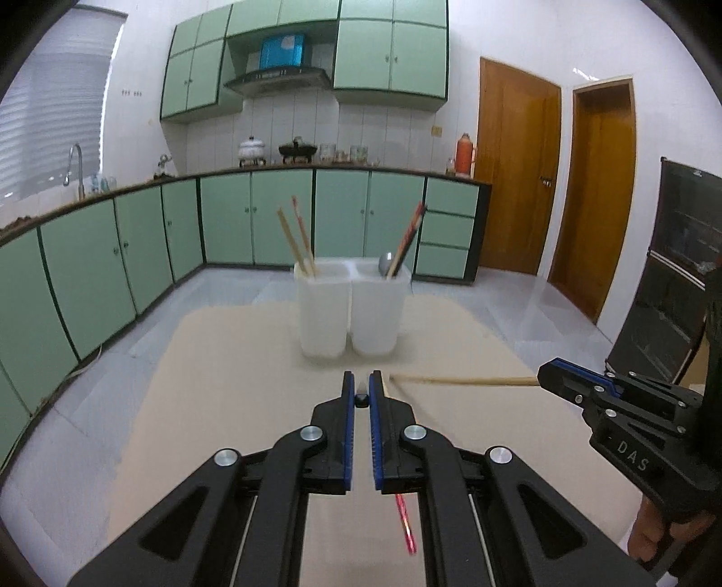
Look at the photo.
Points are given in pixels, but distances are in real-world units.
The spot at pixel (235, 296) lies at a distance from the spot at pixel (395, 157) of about 163 cm.
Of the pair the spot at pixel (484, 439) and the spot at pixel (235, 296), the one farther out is the spot at pixel (235, 296).
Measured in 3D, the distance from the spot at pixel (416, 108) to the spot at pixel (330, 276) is 212 cm.
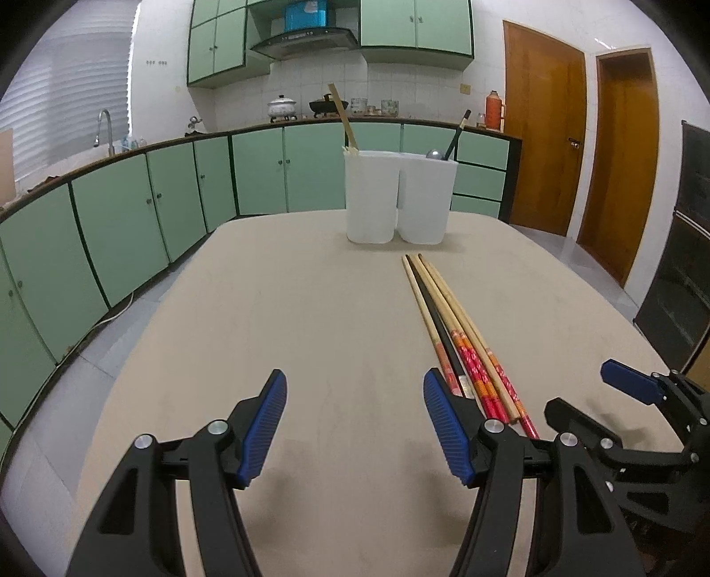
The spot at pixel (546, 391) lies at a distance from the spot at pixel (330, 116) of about 217 cm.
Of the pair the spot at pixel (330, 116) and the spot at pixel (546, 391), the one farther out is the spot at pixel (330, 116).
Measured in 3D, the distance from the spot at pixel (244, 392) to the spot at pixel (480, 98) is 251 cm.
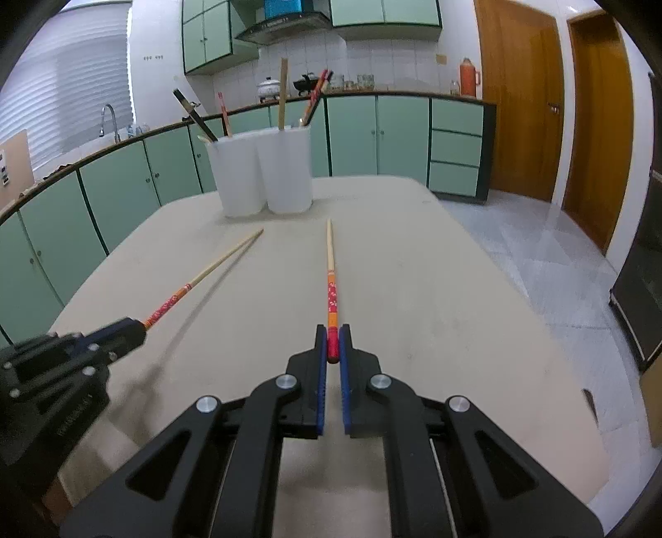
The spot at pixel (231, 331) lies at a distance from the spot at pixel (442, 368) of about 15 cm.
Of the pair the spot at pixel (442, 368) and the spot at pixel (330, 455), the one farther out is the spot at pixel (442, 368).
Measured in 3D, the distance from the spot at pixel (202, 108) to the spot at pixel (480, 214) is 275 cm.
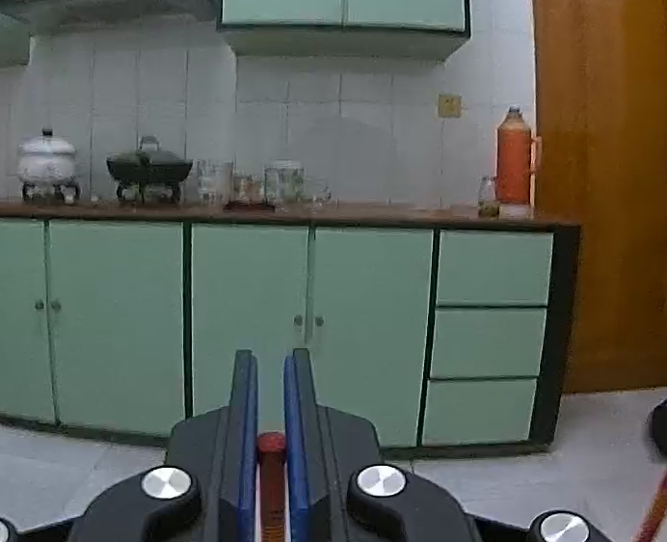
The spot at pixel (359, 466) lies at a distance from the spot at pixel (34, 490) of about 172 cm.
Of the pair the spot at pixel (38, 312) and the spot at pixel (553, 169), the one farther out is the spot at pixel (553, 169).
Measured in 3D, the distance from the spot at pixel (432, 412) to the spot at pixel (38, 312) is 129 cm.
